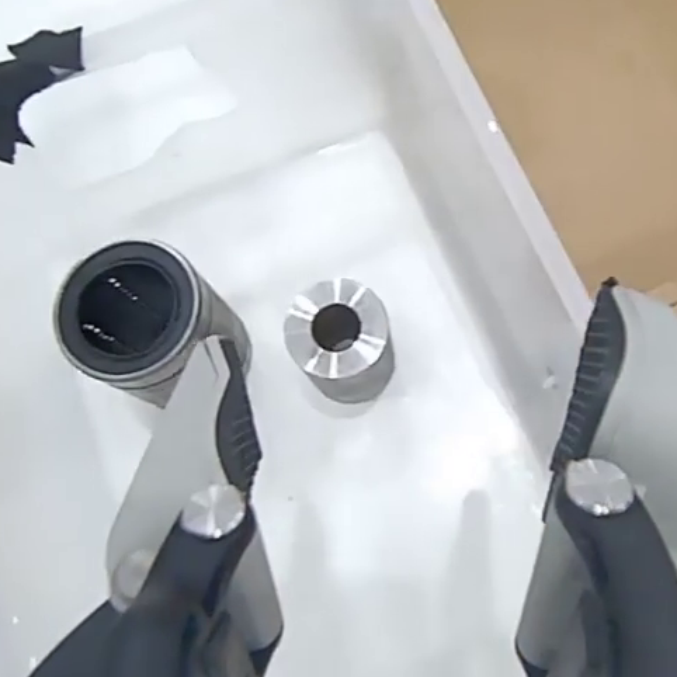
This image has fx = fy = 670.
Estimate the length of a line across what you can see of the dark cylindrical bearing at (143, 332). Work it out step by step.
Physical size ~ 4.7 cm
Edges: (95, 376), (203, 280)
Size in pixels = sqrt((203 - 95)**2 + (376 - 280)**2) = 144 px
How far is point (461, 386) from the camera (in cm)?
28.5
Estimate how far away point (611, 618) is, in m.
0.073
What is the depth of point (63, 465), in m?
0.275
